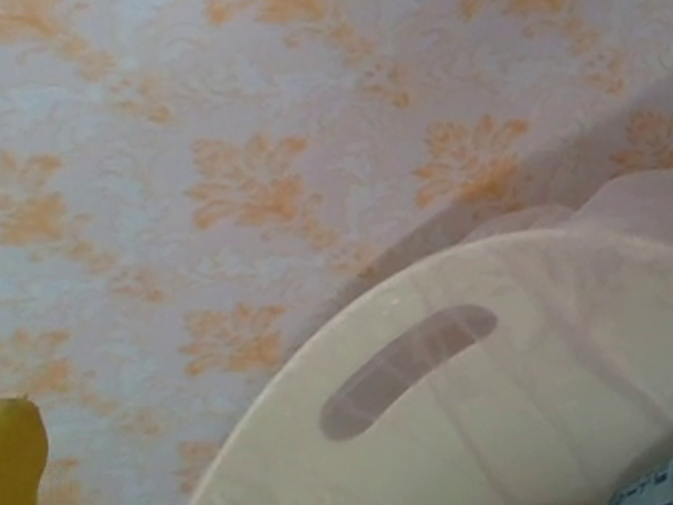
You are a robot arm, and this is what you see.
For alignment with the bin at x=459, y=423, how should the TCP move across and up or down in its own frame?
Right 0.7 centimetres / down 19.7 centimetres.

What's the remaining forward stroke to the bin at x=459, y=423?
Roughly 19.7 centimetres.

